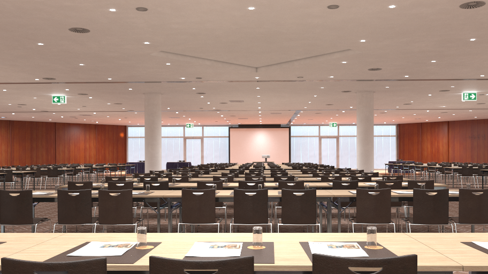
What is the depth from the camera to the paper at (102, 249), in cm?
265.8
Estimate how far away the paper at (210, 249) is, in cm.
262.7
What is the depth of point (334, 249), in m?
2.612
